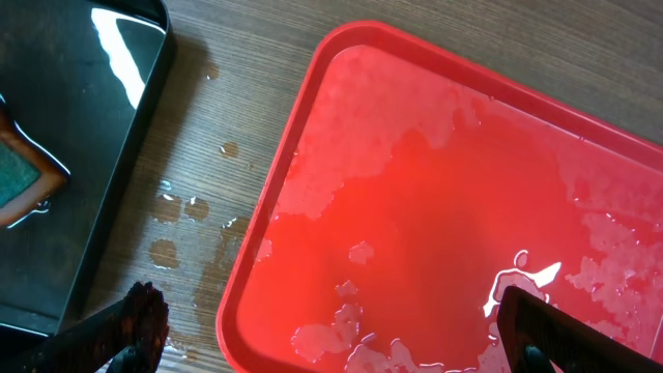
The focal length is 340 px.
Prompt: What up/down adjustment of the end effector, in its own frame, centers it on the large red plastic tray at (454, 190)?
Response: 5.8 centimetres down

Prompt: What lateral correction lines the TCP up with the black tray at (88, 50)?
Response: 18.6 centimetres to the left

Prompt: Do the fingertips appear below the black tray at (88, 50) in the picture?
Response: yes

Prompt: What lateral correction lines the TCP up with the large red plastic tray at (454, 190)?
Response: 10.6 centimetres to the right

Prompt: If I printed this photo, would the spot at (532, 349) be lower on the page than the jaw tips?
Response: yes

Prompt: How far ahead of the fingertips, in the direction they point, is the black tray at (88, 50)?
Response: 20.3 centimetres

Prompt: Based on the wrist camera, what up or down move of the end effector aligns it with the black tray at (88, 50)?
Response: 5.4 centimetres up

